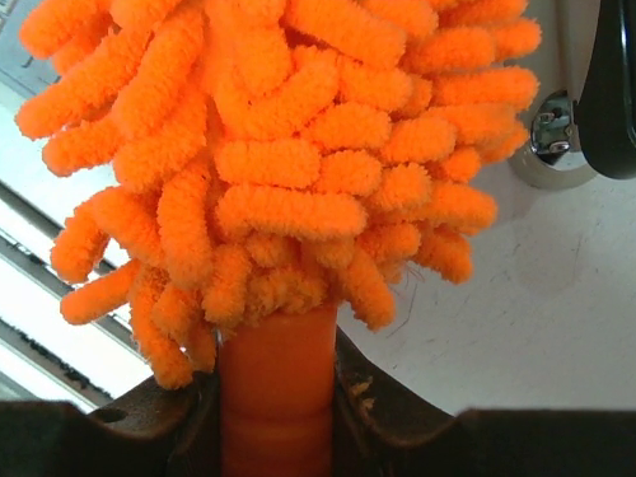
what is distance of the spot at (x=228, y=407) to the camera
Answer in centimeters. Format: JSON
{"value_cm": 9.6}

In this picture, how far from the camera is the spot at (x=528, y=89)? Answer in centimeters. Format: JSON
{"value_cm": 9.3}

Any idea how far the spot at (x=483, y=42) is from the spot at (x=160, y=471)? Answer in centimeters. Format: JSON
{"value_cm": 8.2}

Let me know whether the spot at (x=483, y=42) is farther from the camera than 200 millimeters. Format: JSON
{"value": false}

